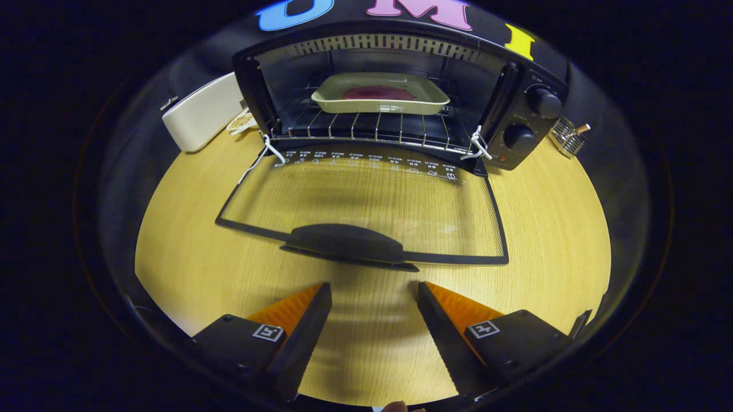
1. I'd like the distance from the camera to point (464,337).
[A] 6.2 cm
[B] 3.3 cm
A
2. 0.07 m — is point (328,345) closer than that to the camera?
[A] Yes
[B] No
B
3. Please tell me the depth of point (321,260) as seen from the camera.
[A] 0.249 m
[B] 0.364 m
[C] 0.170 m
C
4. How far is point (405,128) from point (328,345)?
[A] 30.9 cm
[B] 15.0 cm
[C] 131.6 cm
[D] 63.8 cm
A
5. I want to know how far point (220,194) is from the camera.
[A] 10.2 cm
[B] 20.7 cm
B
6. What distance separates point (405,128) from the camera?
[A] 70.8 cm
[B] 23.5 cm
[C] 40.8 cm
B
